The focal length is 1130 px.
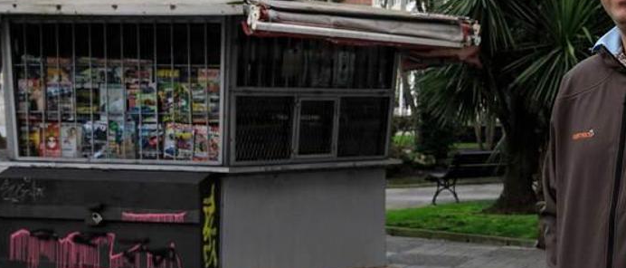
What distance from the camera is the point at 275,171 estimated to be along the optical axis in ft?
28.9

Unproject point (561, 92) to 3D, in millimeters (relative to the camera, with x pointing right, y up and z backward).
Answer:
(667, 111, -3005)

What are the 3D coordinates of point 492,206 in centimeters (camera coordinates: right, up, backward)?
(243, -99, -1520)

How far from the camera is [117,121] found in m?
8.99

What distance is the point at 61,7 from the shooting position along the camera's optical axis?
8.39 m

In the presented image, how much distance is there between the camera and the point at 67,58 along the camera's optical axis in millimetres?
9066

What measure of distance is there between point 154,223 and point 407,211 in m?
7.60

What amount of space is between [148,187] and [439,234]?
535 centimetres

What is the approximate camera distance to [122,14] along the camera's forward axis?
827 centimetres

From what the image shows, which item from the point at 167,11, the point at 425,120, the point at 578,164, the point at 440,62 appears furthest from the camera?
the point at 425,120

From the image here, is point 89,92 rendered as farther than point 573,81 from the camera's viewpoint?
Yes

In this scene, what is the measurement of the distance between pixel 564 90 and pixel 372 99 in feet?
21.8

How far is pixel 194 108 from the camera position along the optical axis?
8.71m

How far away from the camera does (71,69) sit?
906 cm

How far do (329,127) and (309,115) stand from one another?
23 cm

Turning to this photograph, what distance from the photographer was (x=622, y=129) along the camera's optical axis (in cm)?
267

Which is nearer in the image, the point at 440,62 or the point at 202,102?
the point at 202,102

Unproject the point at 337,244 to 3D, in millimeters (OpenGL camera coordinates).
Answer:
(208, -914, -9428)

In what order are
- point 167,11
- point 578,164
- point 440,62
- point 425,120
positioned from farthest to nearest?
point 425,120, point 440,62, point 167,11, point 578,164

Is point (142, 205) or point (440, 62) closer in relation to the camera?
point (142, 205)

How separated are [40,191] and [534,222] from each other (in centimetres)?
660

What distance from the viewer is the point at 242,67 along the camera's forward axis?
8.56 meters

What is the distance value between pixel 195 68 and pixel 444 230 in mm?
5315
